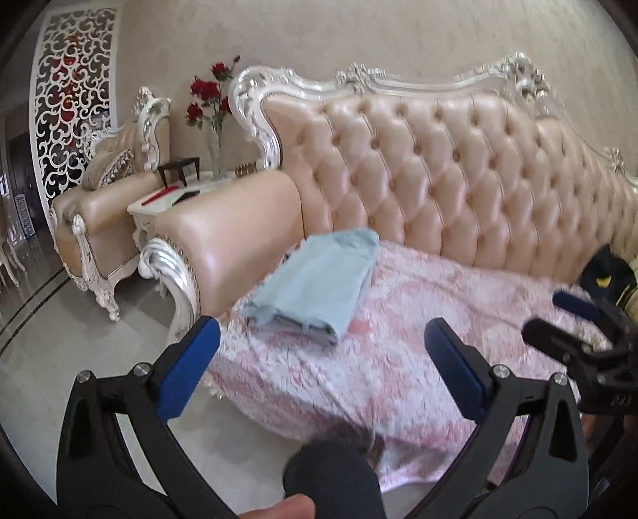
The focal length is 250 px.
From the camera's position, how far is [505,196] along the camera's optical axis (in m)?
0.609

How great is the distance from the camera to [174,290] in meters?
0.465

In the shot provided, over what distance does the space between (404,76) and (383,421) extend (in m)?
1.115

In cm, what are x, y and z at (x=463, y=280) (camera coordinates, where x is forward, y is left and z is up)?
(62.5, -40.6, -8.3)

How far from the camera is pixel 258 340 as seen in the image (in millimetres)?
415

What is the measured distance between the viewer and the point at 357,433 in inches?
11.31

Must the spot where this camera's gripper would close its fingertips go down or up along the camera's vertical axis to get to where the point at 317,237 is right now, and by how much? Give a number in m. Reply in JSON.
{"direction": "up", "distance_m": 0.075}

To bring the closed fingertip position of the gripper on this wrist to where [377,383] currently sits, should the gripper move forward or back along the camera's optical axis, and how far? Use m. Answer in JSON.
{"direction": "forward", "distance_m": 0.214}

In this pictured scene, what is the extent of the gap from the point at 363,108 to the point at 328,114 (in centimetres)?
12.0

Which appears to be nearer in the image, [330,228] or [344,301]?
[344,301]

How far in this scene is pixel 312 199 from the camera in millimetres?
837

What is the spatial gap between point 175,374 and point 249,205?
56.5cm

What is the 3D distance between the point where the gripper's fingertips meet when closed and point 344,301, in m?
0.333

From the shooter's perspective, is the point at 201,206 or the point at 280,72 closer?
the point at 201,206

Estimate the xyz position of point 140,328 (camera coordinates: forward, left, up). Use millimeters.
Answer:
(958, 930, -393)

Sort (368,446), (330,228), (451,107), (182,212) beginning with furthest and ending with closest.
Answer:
1. (330,228)
2. (451,107)
3. (182,212)
4. (368,446)

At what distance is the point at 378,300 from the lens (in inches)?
20.57

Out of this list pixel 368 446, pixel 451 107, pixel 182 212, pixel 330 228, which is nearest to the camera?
pixel 368 446

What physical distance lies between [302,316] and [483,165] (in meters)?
0.687

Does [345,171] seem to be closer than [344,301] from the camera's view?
No

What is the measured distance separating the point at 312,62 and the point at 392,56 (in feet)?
1.196

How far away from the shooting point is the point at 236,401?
1.446 feet

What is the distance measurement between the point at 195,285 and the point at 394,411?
1.459ft

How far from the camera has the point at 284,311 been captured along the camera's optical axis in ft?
1.333

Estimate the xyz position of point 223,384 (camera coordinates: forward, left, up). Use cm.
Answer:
(43.3, 21.0, -27.9)

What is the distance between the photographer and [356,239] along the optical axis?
671mm

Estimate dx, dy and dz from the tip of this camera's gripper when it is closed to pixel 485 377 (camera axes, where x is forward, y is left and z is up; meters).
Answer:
(-0.069, -0.055, -0.007)
